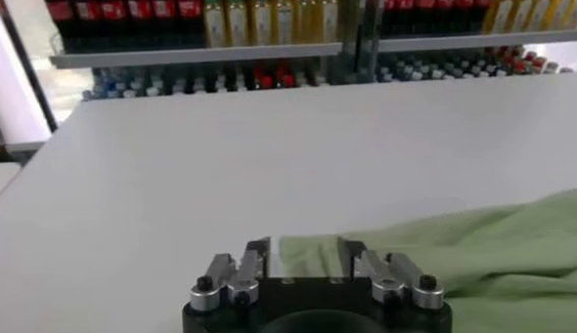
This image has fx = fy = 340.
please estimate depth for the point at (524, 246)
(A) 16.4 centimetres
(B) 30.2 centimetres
B
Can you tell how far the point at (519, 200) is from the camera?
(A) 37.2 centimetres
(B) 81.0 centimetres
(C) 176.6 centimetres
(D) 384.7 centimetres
A
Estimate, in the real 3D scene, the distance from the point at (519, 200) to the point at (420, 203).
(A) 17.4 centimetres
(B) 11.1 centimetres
B
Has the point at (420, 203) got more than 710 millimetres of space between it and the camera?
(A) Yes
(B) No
B
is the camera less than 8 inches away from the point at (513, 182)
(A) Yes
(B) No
B
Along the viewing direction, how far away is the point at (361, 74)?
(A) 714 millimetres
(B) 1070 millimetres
B
